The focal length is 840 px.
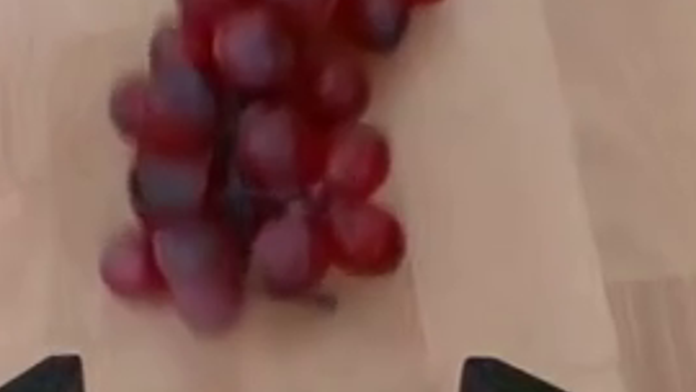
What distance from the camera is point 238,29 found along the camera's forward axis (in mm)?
189

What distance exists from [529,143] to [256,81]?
0.082 m

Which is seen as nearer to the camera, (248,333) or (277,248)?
(277,248)

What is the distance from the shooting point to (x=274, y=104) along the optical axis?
193mm

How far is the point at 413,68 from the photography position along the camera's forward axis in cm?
24.1

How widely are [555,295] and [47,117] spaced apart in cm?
14.4

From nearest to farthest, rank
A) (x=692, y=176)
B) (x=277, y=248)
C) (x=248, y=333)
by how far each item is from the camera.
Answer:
(x=277, y=248), (x=248, y=333), (x=692, y=176)

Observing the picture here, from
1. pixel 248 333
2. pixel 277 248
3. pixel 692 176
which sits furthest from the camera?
pixel 692 176

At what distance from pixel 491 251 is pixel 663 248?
0.043 metres

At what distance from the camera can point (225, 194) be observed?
0.194 m

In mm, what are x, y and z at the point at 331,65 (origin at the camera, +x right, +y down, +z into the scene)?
(-5, -30, 202)

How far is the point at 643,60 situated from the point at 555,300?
7.3 centimetres

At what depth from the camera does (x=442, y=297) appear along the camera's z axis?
21.7 centimetres

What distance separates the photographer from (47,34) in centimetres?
23.8

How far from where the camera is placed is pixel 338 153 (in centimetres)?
19.3

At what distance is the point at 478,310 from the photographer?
8.53 inches

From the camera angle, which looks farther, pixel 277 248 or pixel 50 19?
pixel 50 19

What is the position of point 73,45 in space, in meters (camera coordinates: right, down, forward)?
(-0.080, -0.044, 0.237)

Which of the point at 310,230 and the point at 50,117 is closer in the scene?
the point at 310,230

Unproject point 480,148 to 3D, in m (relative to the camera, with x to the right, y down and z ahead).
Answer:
(0.034, -0.012, 0.233)

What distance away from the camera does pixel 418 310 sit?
0.707 ft

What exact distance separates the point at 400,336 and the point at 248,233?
4.9cm
